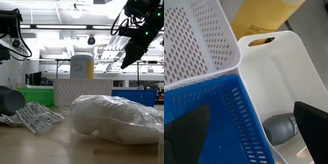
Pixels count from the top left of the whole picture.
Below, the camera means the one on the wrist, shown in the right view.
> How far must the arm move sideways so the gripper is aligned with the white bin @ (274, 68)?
6.5 cm to the right
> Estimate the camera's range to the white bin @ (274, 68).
approx. 32.2 cm
